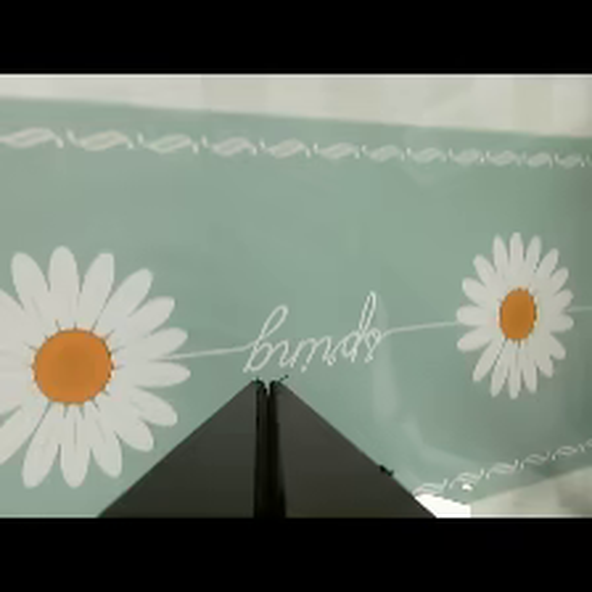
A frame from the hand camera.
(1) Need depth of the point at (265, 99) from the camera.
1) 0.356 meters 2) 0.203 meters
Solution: 1) 0.356 meters
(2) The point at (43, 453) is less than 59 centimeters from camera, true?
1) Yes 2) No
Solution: 1) Yes
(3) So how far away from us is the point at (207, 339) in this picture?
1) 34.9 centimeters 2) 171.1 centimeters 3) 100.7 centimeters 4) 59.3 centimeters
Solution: 1) 34.9 centimeters
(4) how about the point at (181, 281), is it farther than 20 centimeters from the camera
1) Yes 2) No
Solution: 1) Yes
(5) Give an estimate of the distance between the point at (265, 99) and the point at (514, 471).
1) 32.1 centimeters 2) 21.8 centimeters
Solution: 1) 32.1 centimeters
